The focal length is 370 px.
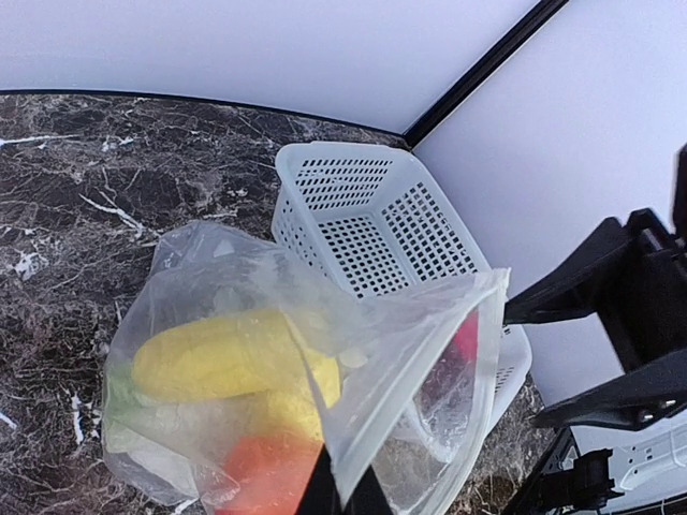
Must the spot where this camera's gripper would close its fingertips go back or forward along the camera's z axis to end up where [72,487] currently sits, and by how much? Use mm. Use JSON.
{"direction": "forward", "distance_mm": 98}

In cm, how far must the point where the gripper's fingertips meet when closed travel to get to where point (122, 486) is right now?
24.0

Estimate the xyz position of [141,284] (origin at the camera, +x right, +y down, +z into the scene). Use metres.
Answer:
(-0.180, 0.024, 0.311)

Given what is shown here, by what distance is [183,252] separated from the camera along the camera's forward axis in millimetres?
342

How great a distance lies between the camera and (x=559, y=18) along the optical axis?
54.9 cm

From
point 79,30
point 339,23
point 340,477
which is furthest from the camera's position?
point 339,23

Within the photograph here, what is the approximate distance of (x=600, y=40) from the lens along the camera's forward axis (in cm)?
49.8

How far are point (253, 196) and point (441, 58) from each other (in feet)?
1.604

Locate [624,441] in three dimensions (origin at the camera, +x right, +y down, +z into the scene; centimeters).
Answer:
(59.0, 37.1, 52.2)

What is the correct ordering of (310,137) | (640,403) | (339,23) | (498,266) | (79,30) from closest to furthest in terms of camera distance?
(640,403), (79,30), (339,23), (310,137), (498,266)

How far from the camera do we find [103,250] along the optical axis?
0.303 metres

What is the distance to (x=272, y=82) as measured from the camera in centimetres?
54.4

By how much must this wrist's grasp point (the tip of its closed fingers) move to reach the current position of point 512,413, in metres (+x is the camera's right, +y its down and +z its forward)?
(0.292, 0.201, 0.431)

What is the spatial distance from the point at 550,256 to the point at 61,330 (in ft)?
2.536

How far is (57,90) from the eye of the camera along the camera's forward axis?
14.12 inches

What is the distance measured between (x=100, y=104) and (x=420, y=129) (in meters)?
0.673

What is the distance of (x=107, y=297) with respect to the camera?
0.285m

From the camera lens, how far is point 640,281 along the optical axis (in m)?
0.148

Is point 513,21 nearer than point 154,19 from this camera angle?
No

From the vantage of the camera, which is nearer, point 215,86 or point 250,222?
point 250,222

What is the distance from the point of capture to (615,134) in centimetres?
51.9

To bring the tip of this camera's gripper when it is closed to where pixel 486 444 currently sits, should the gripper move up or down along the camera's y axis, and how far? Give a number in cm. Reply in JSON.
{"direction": "down", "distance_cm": 21.3}

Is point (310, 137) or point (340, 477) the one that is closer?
point (340, 477)

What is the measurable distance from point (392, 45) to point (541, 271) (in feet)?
1.701

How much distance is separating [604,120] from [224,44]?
669mm

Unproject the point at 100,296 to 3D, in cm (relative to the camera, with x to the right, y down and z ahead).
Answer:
(-20.8, 3.4, 28.2)

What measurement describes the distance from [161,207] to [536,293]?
0.356 meters
